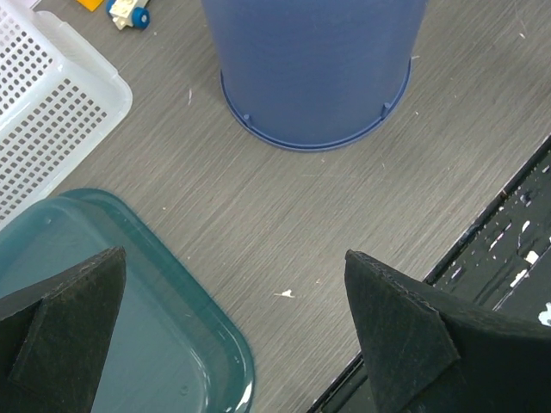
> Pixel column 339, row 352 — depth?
about 16.3 inches
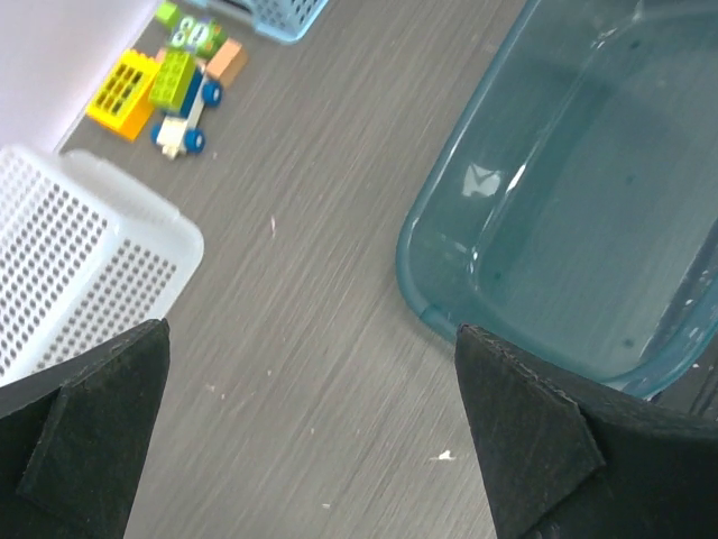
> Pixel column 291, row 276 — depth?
about 20.4 inches
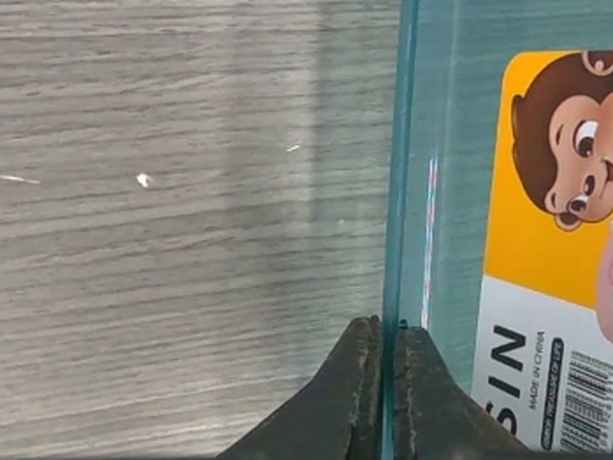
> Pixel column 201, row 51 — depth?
about 7.3 inches
